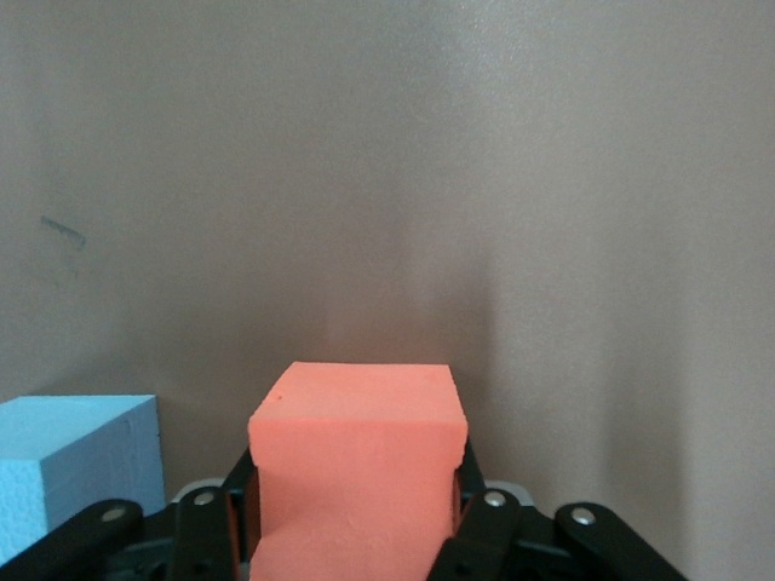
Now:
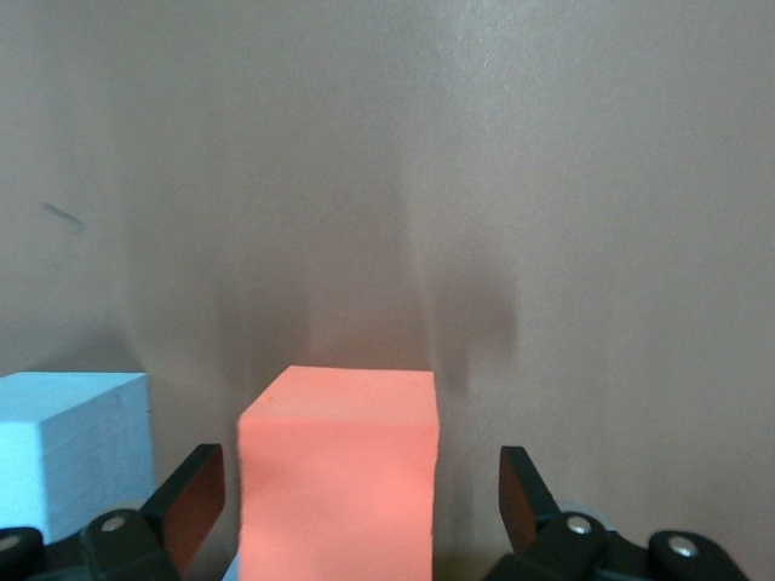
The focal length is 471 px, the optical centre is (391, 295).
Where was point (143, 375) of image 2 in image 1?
[152, 397]
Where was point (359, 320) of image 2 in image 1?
[381, 333]
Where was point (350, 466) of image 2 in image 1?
[386, 499]
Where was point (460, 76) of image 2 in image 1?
[485, 71]
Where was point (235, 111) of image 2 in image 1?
[244, 114]
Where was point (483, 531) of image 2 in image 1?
hidden
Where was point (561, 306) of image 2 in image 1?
[596, 313]
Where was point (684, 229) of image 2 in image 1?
[727, 228]
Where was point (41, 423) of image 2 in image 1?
[46, 457]
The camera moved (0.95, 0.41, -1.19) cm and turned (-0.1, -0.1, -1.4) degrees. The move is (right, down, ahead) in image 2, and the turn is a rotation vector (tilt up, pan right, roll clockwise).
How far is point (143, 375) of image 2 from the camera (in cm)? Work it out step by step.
Match in image 1: (152, 397)
Lens distortion: small
With the camera's turn undone = (152, 397) rotated by (0.1, 0.1, 1.4) degrees = (151, 390)
Shift in y = 390 − 375 = 15 px
Pixels from centre = 390 − 295 = 95 px
Depth = (focal length × move down − pixels from centre × move ahead) ÷ shift = (471 × 0.41 − 95 × (-1.19)) ÷ 15 = (193.11 − (-113.05)) ÷ 15 = 306.16 ÷ 15 = 20.4 cm
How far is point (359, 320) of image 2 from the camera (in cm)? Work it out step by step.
Match in image 1: (381, 333)
Lens distortion: small
With the camera's turn undone = (381, 333) rotated by (0.1, 0.1, 1.4) degrees = (381, 332)
Shift in x = 381 − 359 = 22 px
Pixels from centre = 381 − 391 = -10 px
Depth = (focal length × move right − pixels from centre × move ahead) ÷ shift = (471 × 0.95 − (-10) × (-1.19)) ÷ 22 = (447.45 − 11.9) ÷ 22 = 435.55 ÷ 22 = 19.8 cm
